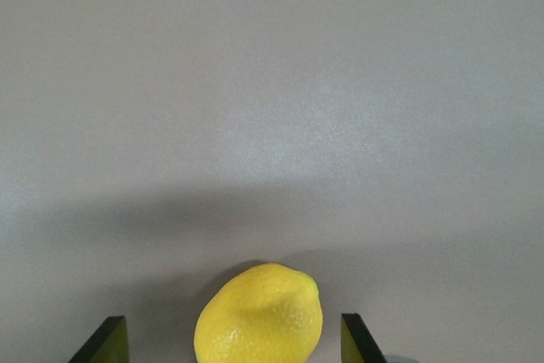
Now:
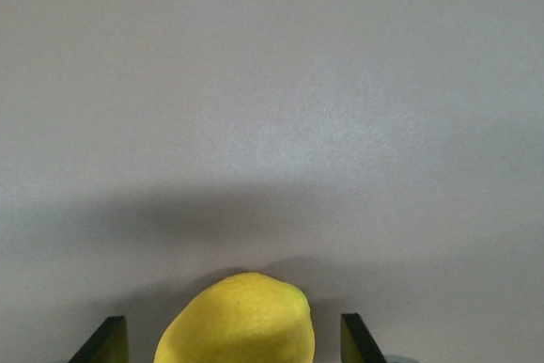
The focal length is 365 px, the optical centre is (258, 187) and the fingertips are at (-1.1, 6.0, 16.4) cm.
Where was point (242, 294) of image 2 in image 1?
[267, 281]
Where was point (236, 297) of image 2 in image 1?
[261, 283]
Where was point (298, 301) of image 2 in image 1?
[308, 286]
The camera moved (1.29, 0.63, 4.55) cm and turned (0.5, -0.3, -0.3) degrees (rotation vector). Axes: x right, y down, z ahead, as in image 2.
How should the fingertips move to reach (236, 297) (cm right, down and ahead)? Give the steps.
In image 1: (261, 283)
Lens distortion: small
Corrected for the turn = (261, 283) rotated by (-0.5, 0.3, 0.3) degrees = (262, 286)
Disparity in x = 262 - 236 = 26 px
Pixels from centre = 262 - 258 = 4 px
Depth = (focal length * move right - pixels from centre * move ahead) / disparity = (365 * 1.29 - 4 * 4.55) / 26 = (470.85 - 18.2) / 26 = 452.65 / 26 = 17.4 cm
Right of the camera = (x - centre x) * depth / focal length = (236 - 258) * 17.4 / 365 = -1.0 cm
Down from the camera = (y - centre y) * depth / focal length = (297 - 187) * 17.4 / 365 = 5.2 cm
From the fingertips = (right, down, depth) - fingertips = (-1.0, 5.2, 17.4) - (-1.1, 6.0, 16.4) = (0.1, -0.8, 1.0) cm
Between the fingers? maybe
